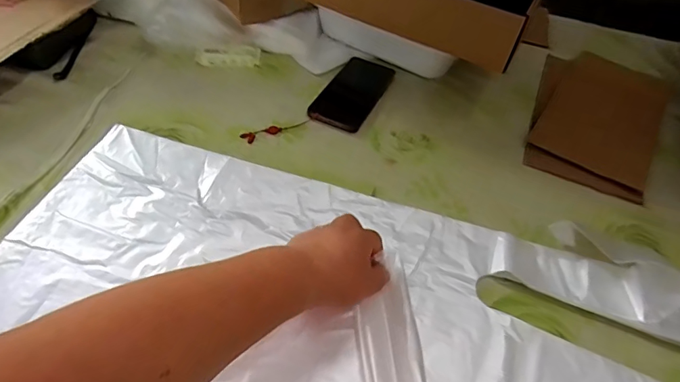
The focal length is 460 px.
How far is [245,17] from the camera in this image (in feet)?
2.402

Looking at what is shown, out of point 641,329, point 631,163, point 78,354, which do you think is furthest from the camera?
point 631,163

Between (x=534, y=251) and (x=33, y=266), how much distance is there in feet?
1.697

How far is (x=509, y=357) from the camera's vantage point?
42.8 centimetres

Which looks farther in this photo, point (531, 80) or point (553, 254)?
point (531, 80)

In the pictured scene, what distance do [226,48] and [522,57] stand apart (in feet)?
1.622

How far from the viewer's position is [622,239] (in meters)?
0.536

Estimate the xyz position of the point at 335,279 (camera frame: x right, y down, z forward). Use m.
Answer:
(-0.003, 0.072, 0.375)

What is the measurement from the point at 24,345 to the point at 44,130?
0.459 metres

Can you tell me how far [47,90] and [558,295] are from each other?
69.2cm

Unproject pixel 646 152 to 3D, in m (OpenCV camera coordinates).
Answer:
(0.420, -0.053, 0.625)

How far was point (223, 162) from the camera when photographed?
56.3 cm

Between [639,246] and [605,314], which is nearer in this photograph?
[605,314]

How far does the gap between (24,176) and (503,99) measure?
0.650m

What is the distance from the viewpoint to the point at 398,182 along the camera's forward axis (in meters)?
0.575

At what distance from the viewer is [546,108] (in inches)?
26.72

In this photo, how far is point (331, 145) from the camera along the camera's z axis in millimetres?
601

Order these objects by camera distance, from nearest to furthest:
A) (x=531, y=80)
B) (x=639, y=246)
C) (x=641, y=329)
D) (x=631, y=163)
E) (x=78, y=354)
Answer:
(x=78, y=354), (x=641, y=329), (x=639, y=246), (x=631, y=163), (x=531, y=80)

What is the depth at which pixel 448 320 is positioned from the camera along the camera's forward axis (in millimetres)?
453

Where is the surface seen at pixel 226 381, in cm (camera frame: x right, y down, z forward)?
(-9.8, 16.4, 40.1)

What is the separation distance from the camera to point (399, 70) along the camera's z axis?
2.395 ft

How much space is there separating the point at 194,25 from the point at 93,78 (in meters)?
0.159
